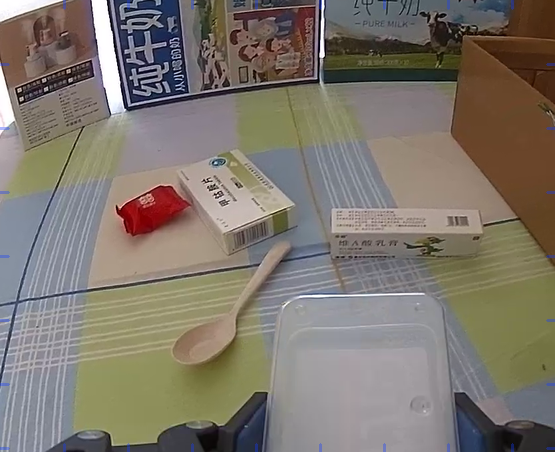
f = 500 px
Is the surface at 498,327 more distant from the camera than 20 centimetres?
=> yep
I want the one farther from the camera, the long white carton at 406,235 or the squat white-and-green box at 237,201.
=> the squat white-and-green box
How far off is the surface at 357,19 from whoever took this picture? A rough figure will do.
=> approximately 64 centimetres
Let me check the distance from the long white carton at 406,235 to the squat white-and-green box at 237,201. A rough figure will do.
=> approximately 15 centimetres
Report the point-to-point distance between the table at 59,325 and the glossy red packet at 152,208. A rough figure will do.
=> approximately 14 centimetres
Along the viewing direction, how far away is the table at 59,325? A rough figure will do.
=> approximately 38 centimetres
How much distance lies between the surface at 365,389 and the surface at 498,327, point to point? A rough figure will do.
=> approximately 26 centimetres
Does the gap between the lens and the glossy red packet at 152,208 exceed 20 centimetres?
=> yep
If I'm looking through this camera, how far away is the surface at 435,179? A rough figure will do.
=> approximately 50 centimetres
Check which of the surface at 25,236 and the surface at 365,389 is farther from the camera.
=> the surface at 25,236
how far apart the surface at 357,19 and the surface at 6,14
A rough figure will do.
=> approximately 47 centimetres
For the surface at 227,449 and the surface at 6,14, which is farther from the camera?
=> the surface at 6,14
